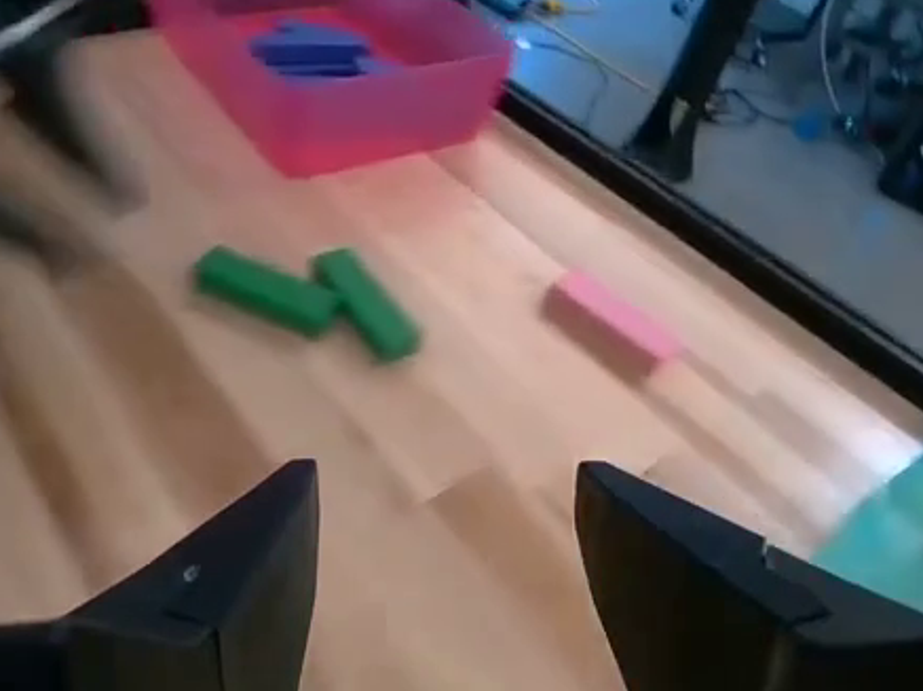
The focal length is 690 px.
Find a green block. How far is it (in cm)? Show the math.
Pixel: (233, 277)
Endpoints: (197, 262), (331, 318)
Apparent size = √((331 − 197)² + (318 − 262)²) = 145 px
True size ≈ 7.7 cm
Depth = focal length × true size / apparent size = 690 × 7.7 / 145 = 36.6 cm
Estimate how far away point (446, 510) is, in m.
0.295
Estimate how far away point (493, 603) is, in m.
0.270
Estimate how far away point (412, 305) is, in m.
0.380
